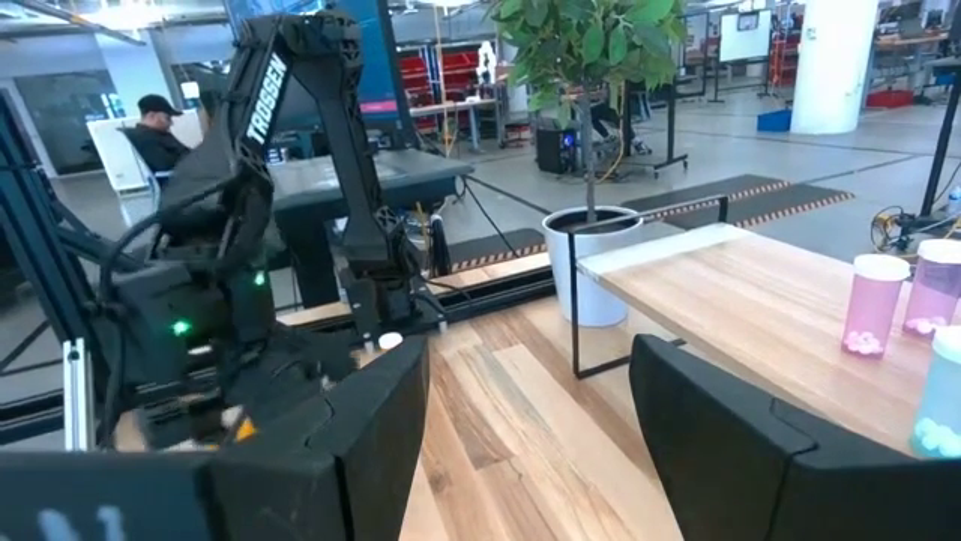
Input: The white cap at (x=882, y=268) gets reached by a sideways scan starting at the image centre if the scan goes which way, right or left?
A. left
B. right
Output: B
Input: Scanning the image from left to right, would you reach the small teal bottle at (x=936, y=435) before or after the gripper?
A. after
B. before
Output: A
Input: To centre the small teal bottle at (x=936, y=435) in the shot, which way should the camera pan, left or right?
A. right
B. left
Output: A
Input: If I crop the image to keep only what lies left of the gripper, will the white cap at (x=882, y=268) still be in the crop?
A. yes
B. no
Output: B
